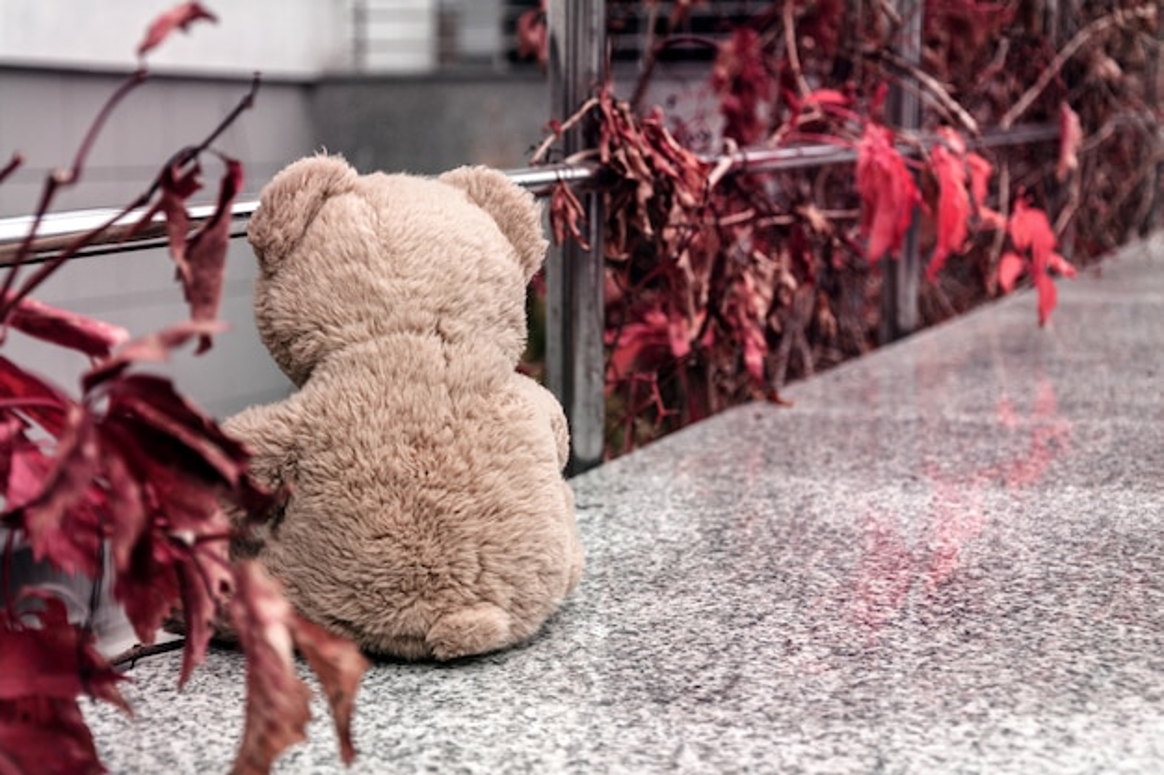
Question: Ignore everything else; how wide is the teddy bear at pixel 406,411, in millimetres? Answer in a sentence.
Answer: The breadth of the teddy bear at pixel 406,411 is about 192 millimetres.

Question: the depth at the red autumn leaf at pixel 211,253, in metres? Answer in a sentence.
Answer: The depth of the red autumn leaf at pixel 211,253 is 1.181 metres.

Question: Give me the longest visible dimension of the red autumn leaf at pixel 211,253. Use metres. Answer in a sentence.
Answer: The maximum extent of the red autumn leaf at pixel 211,253 is roughly 0.092 metres.

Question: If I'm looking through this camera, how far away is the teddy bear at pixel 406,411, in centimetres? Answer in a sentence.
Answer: Relative to the camera, the teddy bear at pixel 406,411 sits at a depth of 148.9 centimetres.

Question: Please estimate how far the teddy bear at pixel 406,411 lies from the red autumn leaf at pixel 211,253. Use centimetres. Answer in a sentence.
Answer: Measured point to point, the teddy bear at pixel 406,411 and the red autumn leaf at pixel 211,253 are 32.6 centimetres apart.

